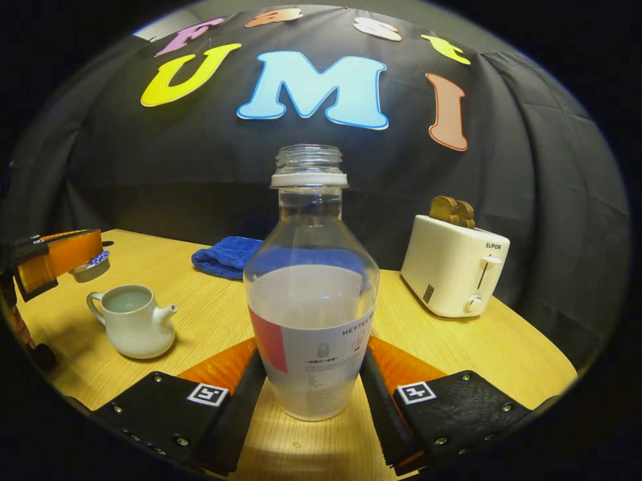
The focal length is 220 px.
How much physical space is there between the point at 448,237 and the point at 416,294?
13.3 cm

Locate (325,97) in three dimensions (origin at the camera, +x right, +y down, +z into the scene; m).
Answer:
(0.015, -0.357, 0.370)

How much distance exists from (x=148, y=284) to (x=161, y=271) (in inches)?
2.31

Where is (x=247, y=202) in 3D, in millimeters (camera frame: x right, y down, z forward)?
(-159, -95, 440)

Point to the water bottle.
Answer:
(310, 293)

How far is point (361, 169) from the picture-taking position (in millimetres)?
418

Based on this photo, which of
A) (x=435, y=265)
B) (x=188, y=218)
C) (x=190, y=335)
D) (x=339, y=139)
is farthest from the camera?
(x=188, y=218)

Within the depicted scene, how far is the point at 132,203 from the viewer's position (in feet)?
1.466

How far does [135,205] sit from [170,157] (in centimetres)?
21.6

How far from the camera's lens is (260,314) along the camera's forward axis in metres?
0.074

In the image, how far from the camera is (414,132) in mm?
396

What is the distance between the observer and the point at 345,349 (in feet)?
0.246

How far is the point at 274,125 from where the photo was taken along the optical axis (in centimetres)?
38.6

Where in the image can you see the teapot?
(134, 321)

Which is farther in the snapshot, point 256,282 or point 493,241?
point 493,241

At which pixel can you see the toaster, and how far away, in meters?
[456, 267], 0.249 meters

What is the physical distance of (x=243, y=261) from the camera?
335 mm

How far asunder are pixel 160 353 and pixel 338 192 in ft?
0.683

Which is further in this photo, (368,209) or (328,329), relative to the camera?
(368,209)

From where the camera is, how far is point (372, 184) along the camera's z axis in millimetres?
428
